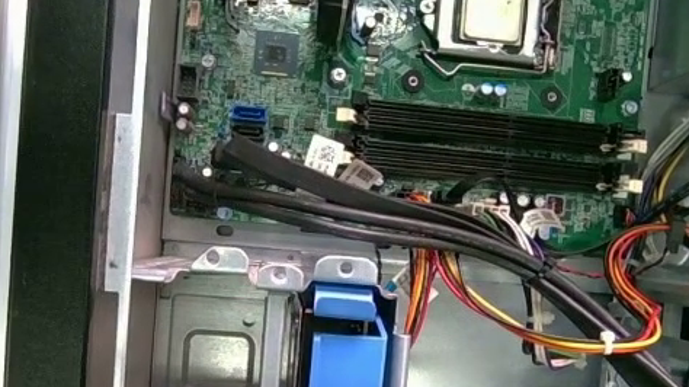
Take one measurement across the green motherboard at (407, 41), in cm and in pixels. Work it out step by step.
Actual size ≈ 24.7 cm
Endpoints: (182, 41), (647, 41)
Apparent size = 647 − 182 = 465 px
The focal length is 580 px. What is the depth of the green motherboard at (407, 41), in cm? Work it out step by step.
Distance = focal length × actual size / apparent size = 580 × 24.7 / 465 = 30.8 cm
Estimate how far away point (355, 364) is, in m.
0.159
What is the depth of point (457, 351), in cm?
32.3
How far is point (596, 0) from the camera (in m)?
0.304
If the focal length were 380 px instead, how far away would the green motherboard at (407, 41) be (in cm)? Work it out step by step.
Distance = focal length × actual size / apparent size = 380 × 24.7 / 465 = 20.2 cm
